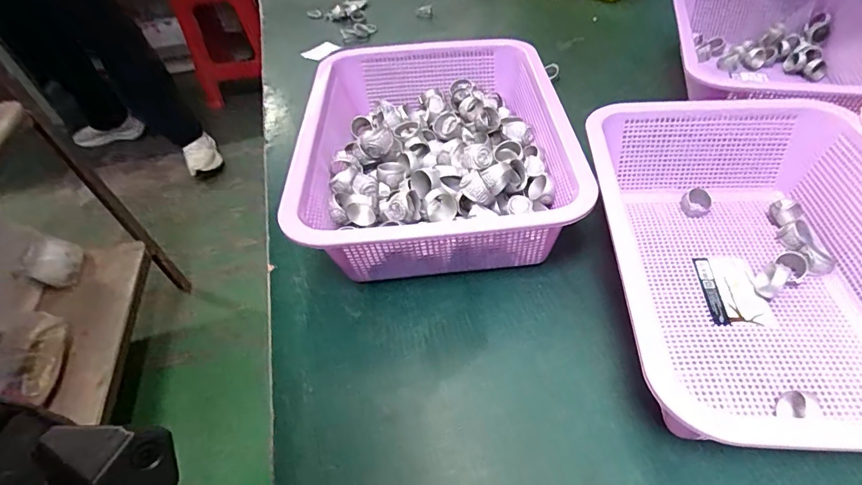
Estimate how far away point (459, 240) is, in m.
0.386
